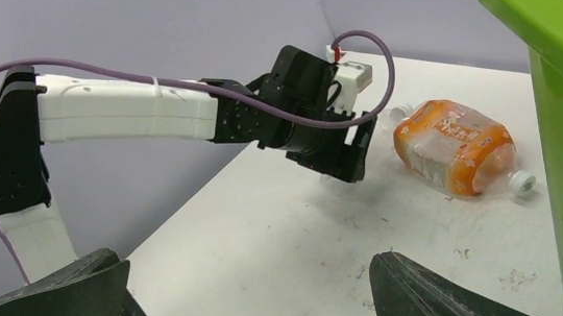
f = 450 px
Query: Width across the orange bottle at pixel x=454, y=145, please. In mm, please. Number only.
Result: 115
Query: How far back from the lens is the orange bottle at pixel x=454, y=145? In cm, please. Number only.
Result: 60.8
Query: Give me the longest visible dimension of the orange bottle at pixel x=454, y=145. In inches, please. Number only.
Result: 7.6
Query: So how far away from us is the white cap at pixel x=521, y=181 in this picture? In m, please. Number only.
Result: 0.554
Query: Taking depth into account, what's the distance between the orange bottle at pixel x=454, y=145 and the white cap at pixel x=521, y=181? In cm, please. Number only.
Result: 9.6
